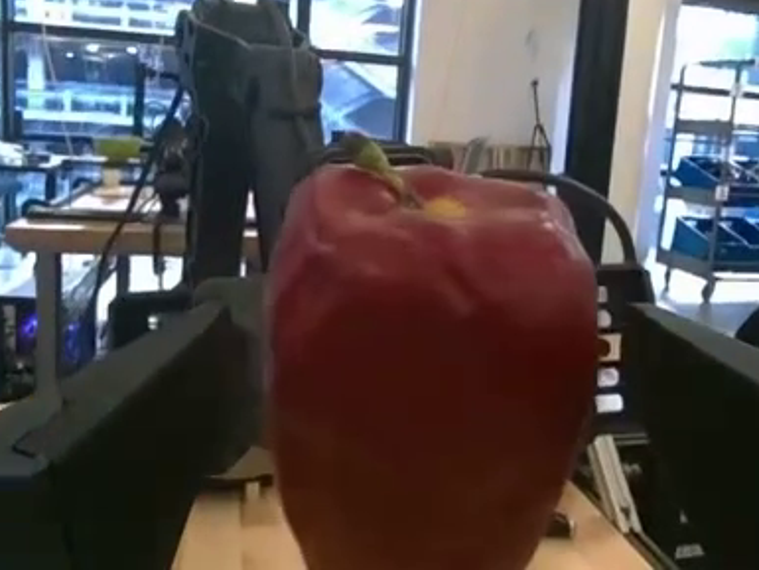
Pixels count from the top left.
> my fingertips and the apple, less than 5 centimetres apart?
Yes.
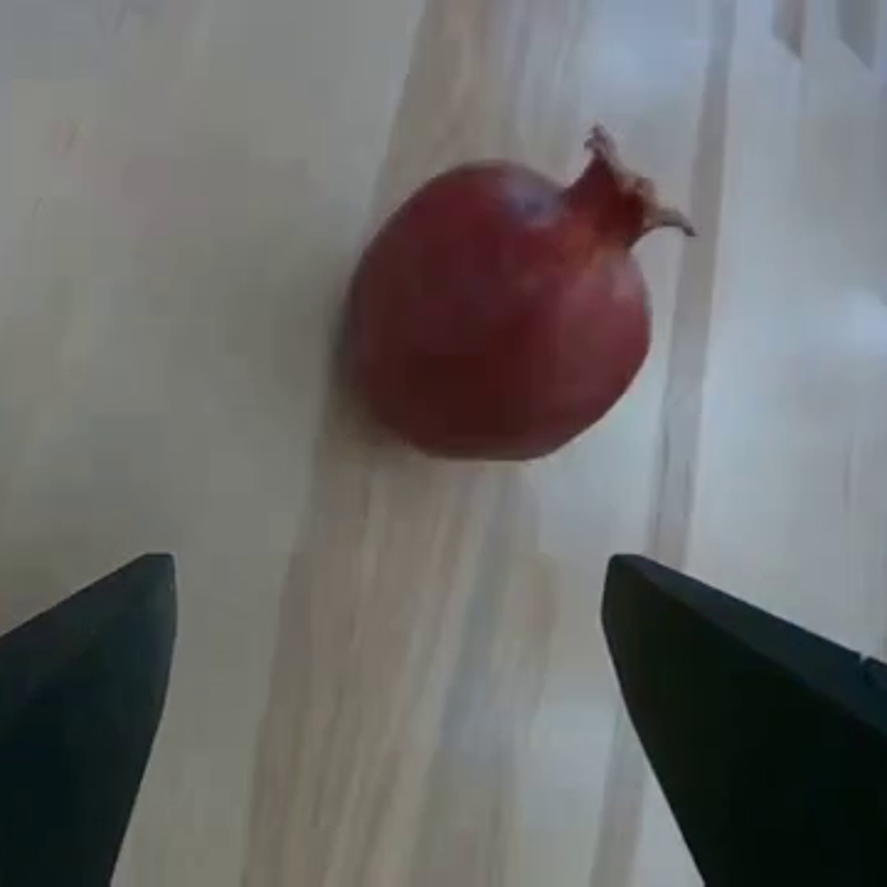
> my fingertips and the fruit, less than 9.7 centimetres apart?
Yes.
